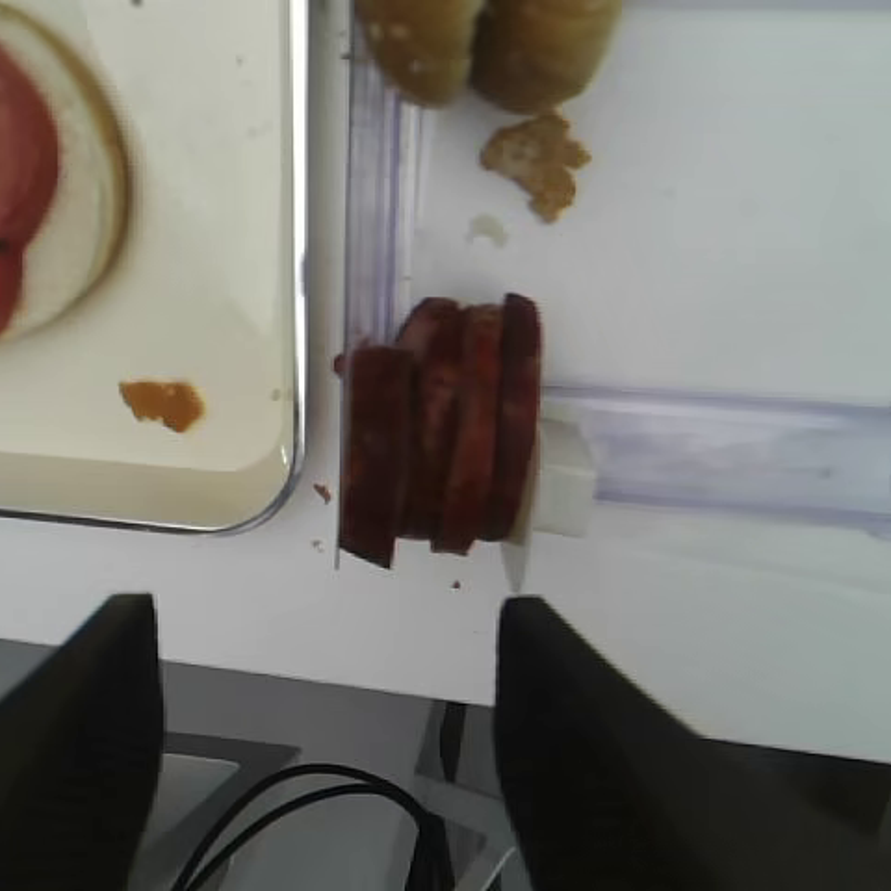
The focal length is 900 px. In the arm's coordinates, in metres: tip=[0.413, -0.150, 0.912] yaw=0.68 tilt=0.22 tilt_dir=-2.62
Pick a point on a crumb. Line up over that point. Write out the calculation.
Crumb: pixel (533, 153)
Where the gripper would land: (404, 459)
Offset right in the image ≈ 0.021 m
Offset up in the image ≈ 0.058 m
Image right, in the arm's axes = (cos(yaw), sin(yaw)) = (cos(0.68), sin(0.68)) = (0.778, 0.629)
Image up, in the arm's axes = (-sin(yaw), cos(yaw)) = (-0.629, 0.778)
Move = offset right × image right + offset up × image up = 0.021 × (0.778, 0.629) + 0.058 × (-0.629, 0.778) = (-0.020, 0.058) m
New position = tip + move = (0.413, -0.150) + (-0.020, 0.058) = (0.393, -0.092) m
Length of the move = √((-0.020)² + 0.058²) = 0.061 m
Already lined up (within 0.02 m)? 0.061 ≥ 0.02, so no
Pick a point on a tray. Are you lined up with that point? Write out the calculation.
Tray: pixel (13, 427)
Where the gripper would land: (404, 459)
Offset right in the image ≈ -0.130 m
Offset up in the image ≈ -0.029 m (measured parallel to the ground, though from here the point appears above the landing spot)
Image right, in the arm's axes = (cos(yaw), sin(yaw)) = (cos(0.68), sin(0.68)) = (0.778, 0.629)
Image up, in the arm's axes = (-sin(yaw), cos(yaw)) = (-0.629, 0.778)
Move = offset right × image right + offset up × image up = -0.130 × (0.778, 0.629) + (-0.029) × (-0.629, 0.778) = (-0.083, -0.104) m
New position = tip + move = (0.413, -0.150) + (-0.083, -0.104) = (0.330, -0.254) m
Length of the move = √((-0.083)² + (-0.104)²) = 0.133 m
Lined up (within 0.02 m)? 0.133 ≥ 0.02, so no
